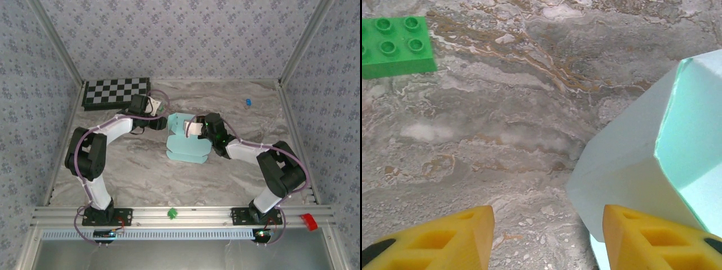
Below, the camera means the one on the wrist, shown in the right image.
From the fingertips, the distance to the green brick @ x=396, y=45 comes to 14.1 cm.
